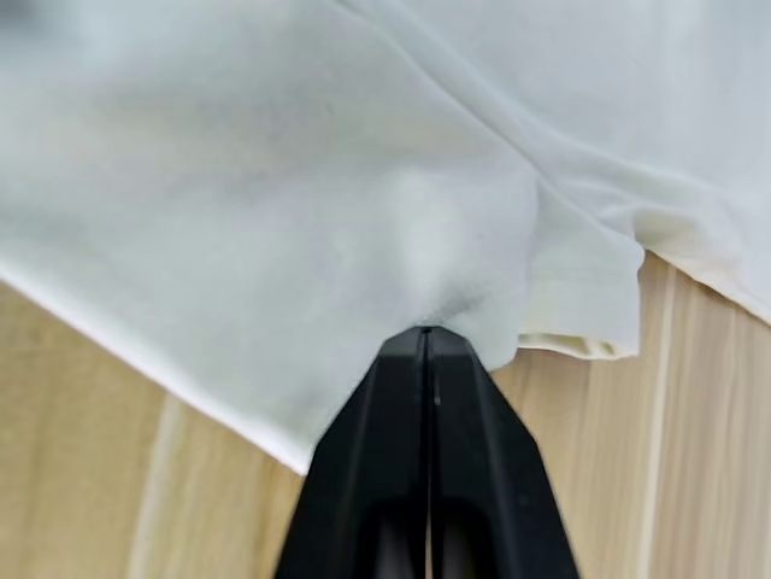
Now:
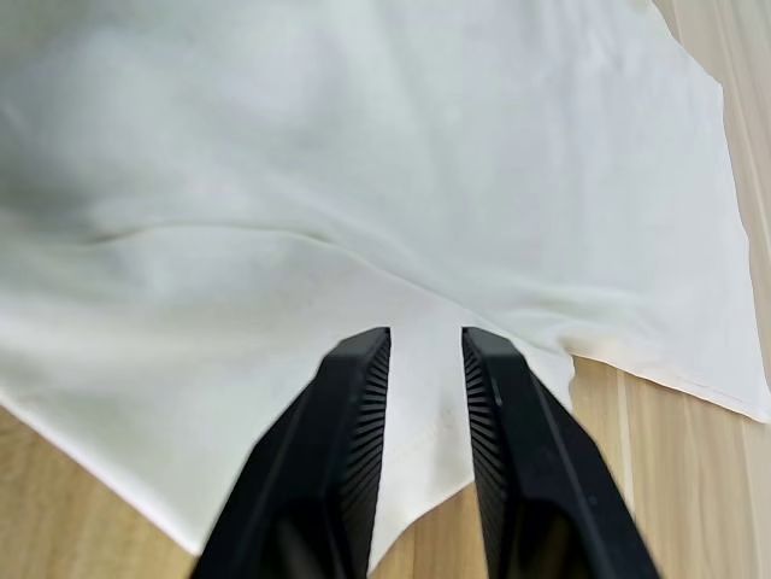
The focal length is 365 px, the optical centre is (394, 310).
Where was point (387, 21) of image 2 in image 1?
out of view
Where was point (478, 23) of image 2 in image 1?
out of view
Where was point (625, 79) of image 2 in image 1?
out of view
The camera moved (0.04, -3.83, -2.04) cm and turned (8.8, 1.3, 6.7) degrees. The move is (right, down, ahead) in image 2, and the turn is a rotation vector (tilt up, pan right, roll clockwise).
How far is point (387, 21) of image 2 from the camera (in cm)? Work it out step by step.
Match in image 1: out of view, so can't triangulate
Depth ≈ 16.1 cm
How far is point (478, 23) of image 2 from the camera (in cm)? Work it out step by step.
Match in image 1: out of view, so can't triangulate
Depth ≈ 20.2 cm
